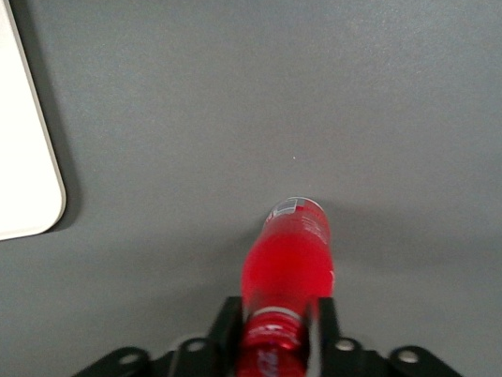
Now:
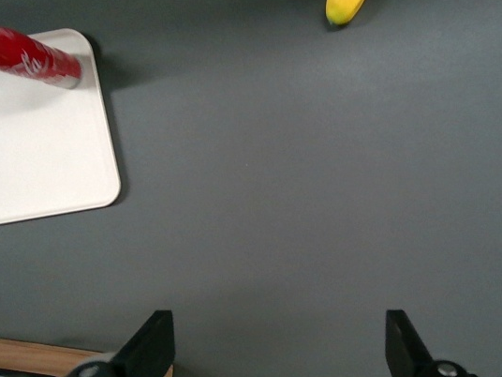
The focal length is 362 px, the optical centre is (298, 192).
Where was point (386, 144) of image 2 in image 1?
out of view
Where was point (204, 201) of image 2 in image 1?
[224, 222]
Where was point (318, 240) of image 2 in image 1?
[430, 290]
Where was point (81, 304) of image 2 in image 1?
out of view
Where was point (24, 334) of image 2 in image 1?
out of view
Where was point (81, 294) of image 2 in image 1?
out of view
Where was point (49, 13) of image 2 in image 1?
out of view
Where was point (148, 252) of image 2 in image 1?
[127, 310]
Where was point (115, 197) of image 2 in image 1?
[60, 215]
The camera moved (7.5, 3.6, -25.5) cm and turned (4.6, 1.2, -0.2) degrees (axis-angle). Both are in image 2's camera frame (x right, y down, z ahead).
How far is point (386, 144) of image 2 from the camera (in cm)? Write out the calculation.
In image 1: out of view, so can't triangulate
Estimated depth ≈ 54.4 cm
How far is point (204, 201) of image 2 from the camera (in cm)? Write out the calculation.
In image 1: (224, 222)
Lens distortion: small
With the camera's turn undone = (224, 222) rotated by (-4.6, -1.2, 0.2) degrees = (215, 251)
Disparity in y = 251 − 201 = 50 px
Pixels from centre = 251 − 192 = 59 px
Depth = (focal length × move down − pixels from centre × move ahead) / disparity = (362 × 3.6 − 59 × (-25.5)) / 50 = (1303.2 − (-1504.5)) / 50 = 2807.7 / 50 = 56.2 cm
